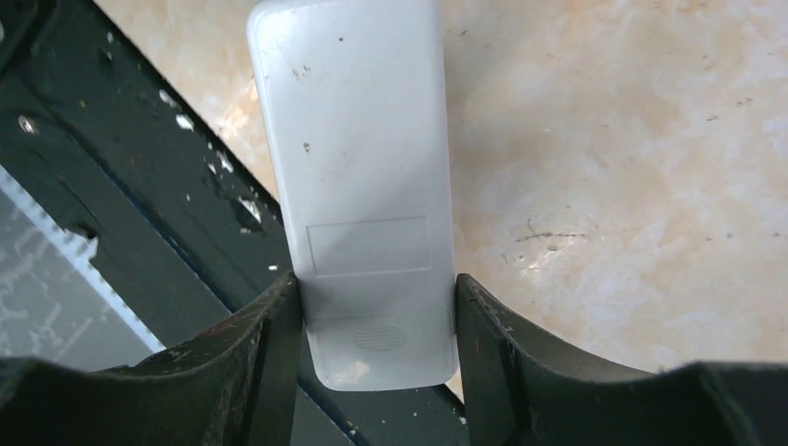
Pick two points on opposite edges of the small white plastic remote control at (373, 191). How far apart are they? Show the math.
Physical size: about 5.1 cm
Edges: (279, 198), (449, 186)
Size in pixels = sqrt((449 - 279)^2 + (198 - 186)^2) = 170 px
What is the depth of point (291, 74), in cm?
10.9
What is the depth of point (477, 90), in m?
0.194
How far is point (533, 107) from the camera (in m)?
0.191
